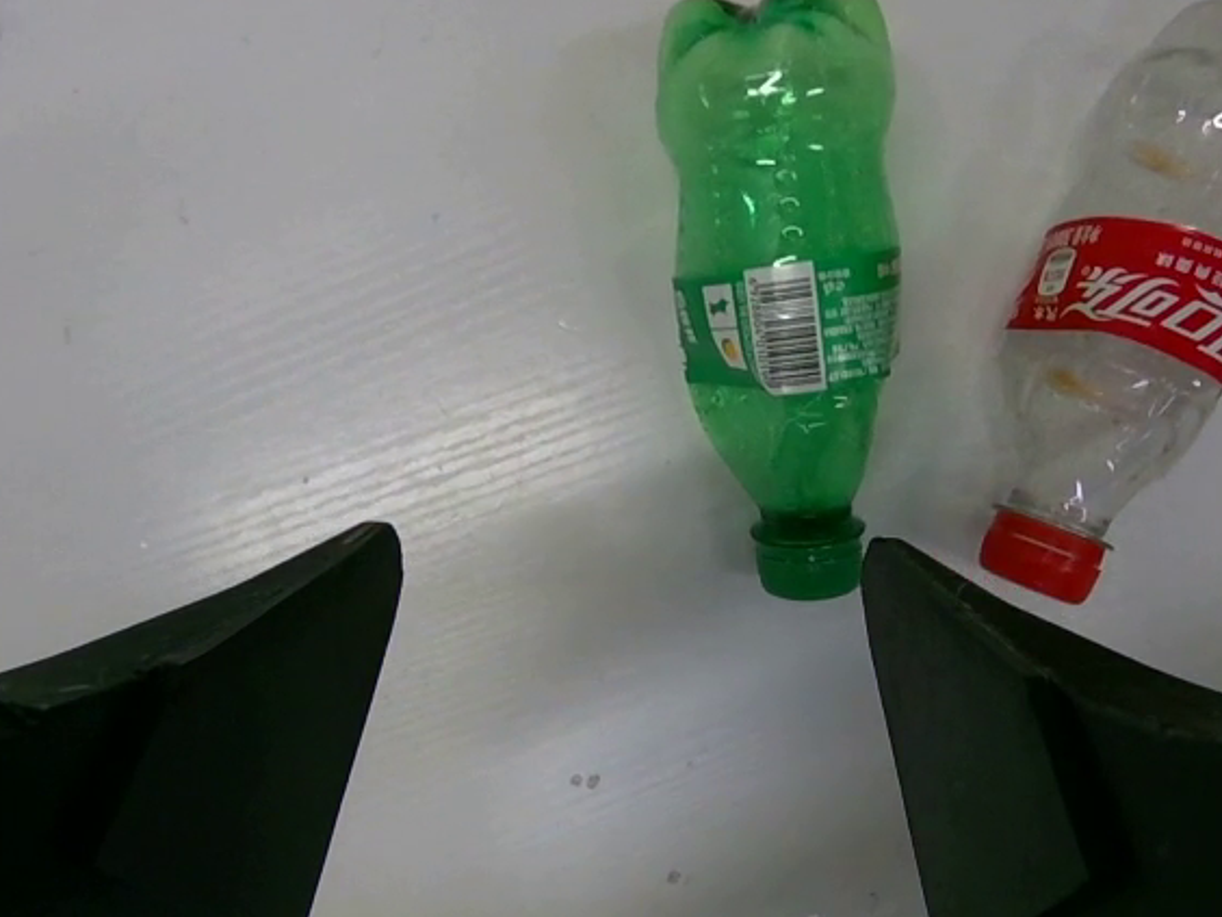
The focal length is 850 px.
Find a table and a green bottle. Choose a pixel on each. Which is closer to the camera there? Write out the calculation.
Table: pixel (293, 254), depth ≈ 25.9 cm
Green bottle: pixel (785, 298), depth ≈ 20.3 cm
Depths: 20.3 < 25.9
Answer: green bottle
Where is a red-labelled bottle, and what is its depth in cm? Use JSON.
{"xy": [1138, 341], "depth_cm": 20.4}
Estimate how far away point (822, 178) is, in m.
0.203
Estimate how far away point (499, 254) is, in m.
0.260
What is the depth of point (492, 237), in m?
0.260
